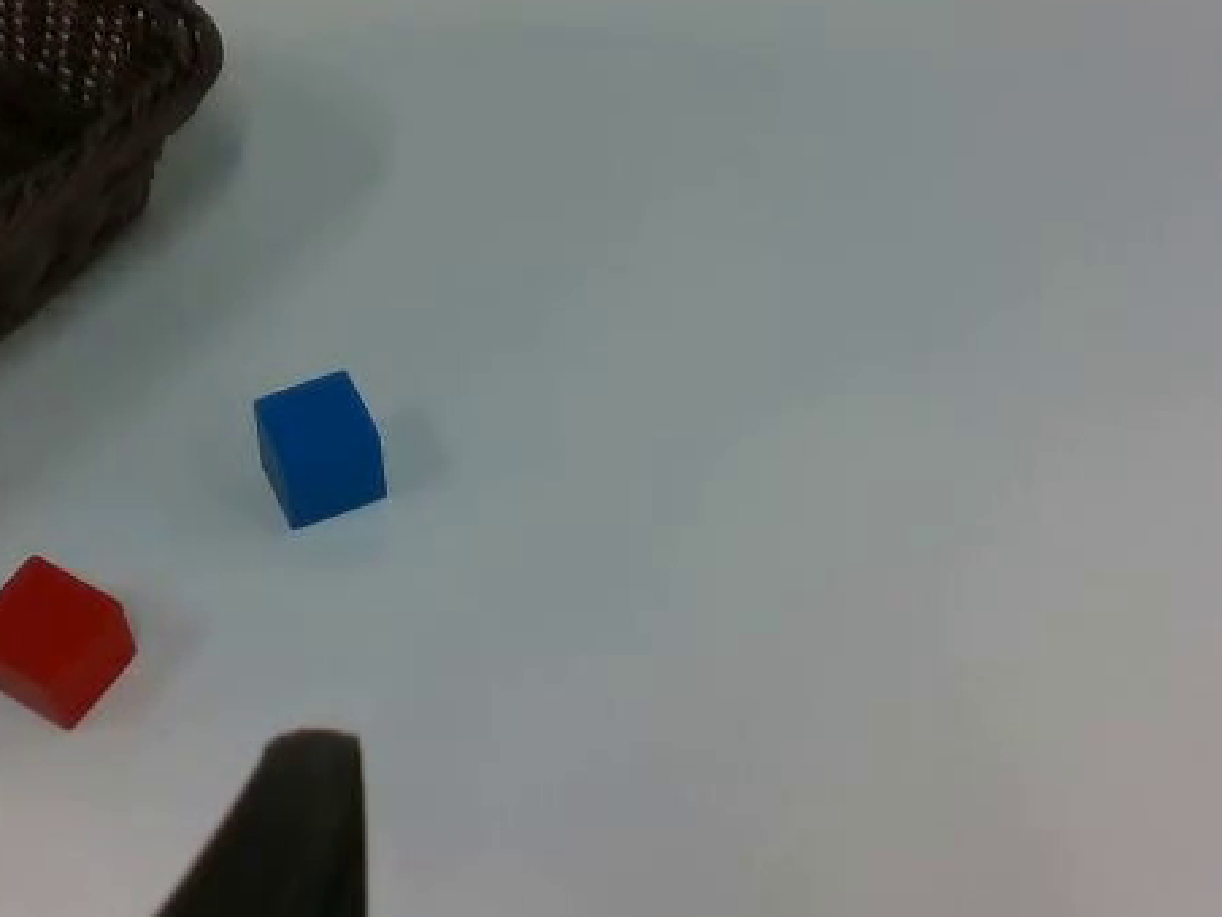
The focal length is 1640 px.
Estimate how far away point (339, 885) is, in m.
0.093
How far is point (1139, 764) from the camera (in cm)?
42.0
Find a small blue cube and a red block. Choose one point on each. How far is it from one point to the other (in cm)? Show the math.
Small blue cube: at (317, 434), depth ≈ 45.8 cm
Red block: at (47, 642), depth ≈ 42.1 cm
Gap in the image plane ≈ 8.4 cm
Depth gap = 45.8 − 42.1 = 3.7 cm
Distance = √(gap in the image plane² + depth gap²) = √(8.4² + 3.7²) = 9.2 cm
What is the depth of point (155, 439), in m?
0.497
